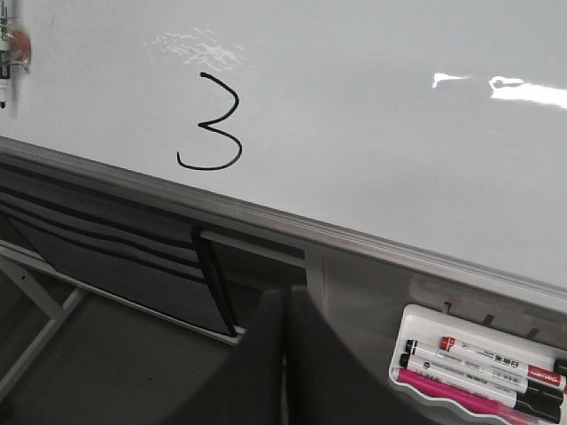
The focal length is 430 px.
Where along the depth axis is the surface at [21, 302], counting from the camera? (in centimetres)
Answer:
The camera is 117.7 centimetres from the surface at [21, 302].
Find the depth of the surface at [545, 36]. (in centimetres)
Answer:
Somewhere near 27.3 centimetres.
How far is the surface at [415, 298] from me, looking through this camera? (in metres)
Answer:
About 0.448 metres from the camera.
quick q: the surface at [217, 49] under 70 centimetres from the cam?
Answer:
Yes.
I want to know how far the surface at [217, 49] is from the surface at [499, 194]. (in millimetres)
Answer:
It comes to 244 millimetres.
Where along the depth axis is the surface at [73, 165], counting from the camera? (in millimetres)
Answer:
That's 442 millimetres.
